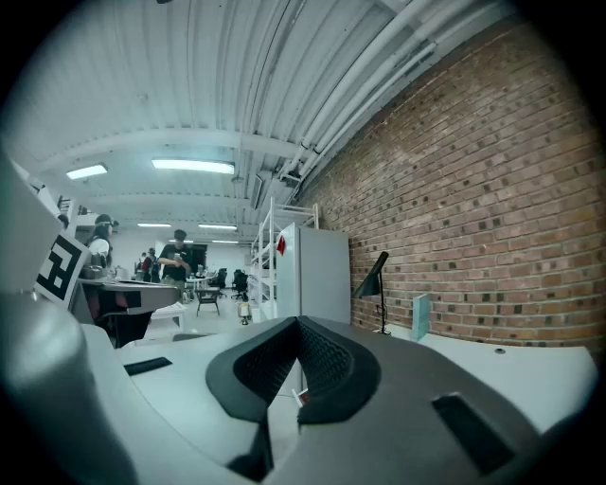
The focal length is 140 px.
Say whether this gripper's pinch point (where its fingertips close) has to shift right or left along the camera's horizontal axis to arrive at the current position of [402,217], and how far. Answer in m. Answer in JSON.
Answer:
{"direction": "right", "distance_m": 0.706}

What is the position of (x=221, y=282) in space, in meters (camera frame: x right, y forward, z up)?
(-2.712, 4.377, -1.293)

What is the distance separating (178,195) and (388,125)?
13.231ft

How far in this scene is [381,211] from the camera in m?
1.031

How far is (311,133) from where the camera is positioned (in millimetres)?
1243

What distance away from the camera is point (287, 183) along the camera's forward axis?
223.1 cm

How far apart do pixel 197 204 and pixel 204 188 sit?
757 mm

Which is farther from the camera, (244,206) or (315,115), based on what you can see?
(244,206)

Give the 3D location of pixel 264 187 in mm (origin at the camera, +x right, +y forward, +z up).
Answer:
(-667, 2439, 1035)

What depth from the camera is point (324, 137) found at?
1.305 metres

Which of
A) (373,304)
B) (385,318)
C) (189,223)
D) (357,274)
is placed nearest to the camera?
(385,318)

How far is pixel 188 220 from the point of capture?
3858 millimetres

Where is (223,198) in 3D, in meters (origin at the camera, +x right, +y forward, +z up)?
(-1.841, 3.070, 1.091)

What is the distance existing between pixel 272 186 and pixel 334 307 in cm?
207.8

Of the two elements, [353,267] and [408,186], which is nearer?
[408,186]

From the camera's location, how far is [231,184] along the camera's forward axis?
2.632 meters

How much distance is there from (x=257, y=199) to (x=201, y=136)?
5.091 ft

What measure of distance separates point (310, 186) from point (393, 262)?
5.735ft

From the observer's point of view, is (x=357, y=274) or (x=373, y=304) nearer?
(x=373, y=304)

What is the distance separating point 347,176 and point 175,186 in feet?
11.103

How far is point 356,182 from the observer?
128.1cm

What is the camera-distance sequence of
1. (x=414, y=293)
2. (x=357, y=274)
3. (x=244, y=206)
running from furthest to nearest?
(x=244, y=206)
(x=357, y=274)
(x=414, y=293)

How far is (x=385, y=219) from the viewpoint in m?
0.987

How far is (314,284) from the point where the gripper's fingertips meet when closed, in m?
1.000

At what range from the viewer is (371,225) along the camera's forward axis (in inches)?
43.90

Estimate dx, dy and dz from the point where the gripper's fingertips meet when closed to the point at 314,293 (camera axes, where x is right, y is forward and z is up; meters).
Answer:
(0.108, 0.949, -0.319)

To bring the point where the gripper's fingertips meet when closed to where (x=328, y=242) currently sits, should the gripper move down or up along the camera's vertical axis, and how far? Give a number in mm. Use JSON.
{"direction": "up", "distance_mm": 65}
